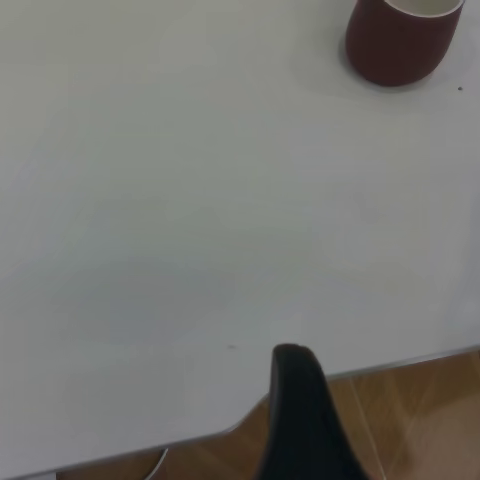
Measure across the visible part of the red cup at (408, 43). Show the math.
Real size ~ 9.4 cm
Endpoints: (346, 43), (450, 43)
Size in pixels = 450 - 346 = 104 px
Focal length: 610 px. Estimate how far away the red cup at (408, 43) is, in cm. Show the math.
Depth = focal length * real size / size in pixels = 610 * 9.4 / 104 = 55.1 cm
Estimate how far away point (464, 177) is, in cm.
55.5
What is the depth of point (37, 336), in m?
0.49
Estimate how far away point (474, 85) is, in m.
0.60
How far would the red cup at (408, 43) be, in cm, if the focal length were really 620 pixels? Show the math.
Depth = focal length * real size / size in pixels = 620 * 9.4 / 104 = 56.0 cm
